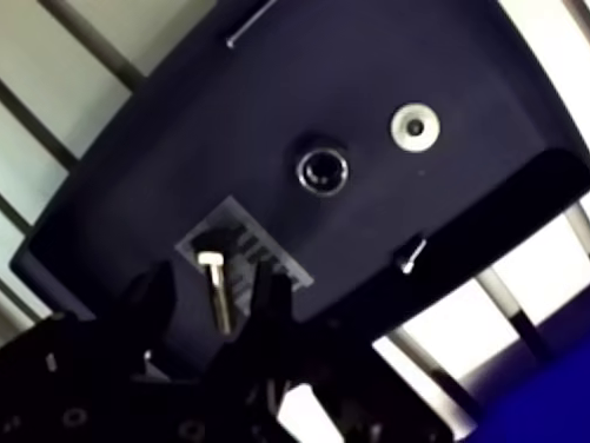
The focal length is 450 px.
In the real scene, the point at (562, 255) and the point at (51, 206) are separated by 0.22 m, point to point.
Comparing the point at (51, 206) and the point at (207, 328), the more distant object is the point at (207, 328).
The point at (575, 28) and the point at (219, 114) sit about 0.14 m from each other.
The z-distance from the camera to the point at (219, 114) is 0.16 m.
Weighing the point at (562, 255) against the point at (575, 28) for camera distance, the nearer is the point at (575, 28).
